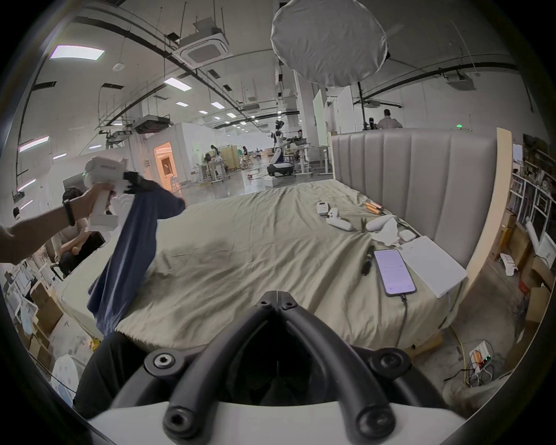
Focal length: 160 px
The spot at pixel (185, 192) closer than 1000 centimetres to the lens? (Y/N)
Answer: Y
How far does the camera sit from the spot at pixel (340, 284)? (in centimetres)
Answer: 35.2 centimetres
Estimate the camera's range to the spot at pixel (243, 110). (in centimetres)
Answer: 635.7 centimetres
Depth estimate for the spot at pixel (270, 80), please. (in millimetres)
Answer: 5596 millimetres
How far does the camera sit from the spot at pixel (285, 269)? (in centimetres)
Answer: 43.4 centimetres
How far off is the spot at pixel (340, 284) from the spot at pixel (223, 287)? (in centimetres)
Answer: 29.5 centimetres
